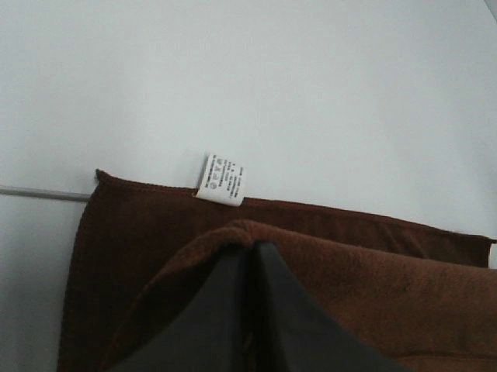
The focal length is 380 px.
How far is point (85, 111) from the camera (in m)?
0.200
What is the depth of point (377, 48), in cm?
39.7
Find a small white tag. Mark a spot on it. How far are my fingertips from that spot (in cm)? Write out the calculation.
Where the fingertips would meet: at (246, 269), depth ~ 12.1 cm
Small white tag: at (223, 180), depth ~ 21.4 cm
Forward = object depth - fingertip depth = 21.4 - 12.1 = 9.3 cm
Right of the fingertips ~ -1.3 cm
Down from the fingertips ~ -2.5 cm
Straight-line distance = sqrt(forward**2 + right**2 + down**2) = sqrt(9.3**2 + (-1.3)**2 + (-2.5)**2) = 9.7 cm
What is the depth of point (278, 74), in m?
0.297
